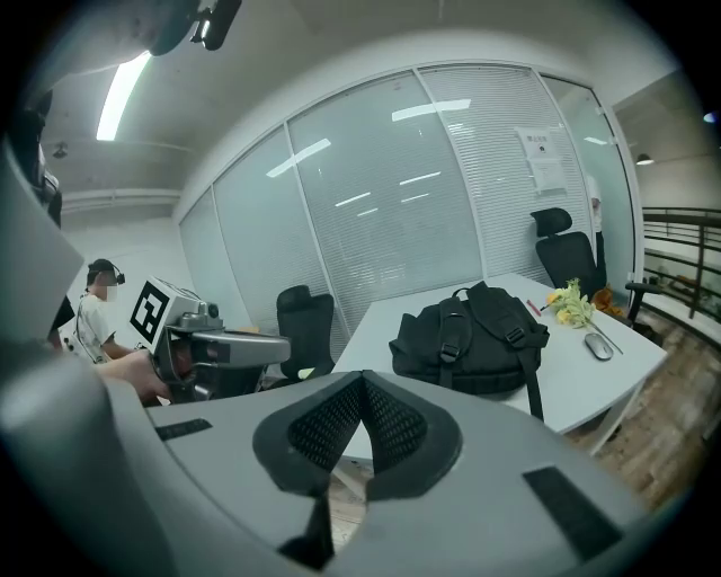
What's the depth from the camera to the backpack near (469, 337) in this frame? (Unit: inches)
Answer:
12.2 inches
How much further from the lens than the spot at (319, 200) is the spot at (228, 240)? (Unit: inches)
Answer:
12.6 inches
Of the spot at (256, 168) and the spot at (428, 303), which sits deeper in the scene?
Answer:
the spot at (256, 168)
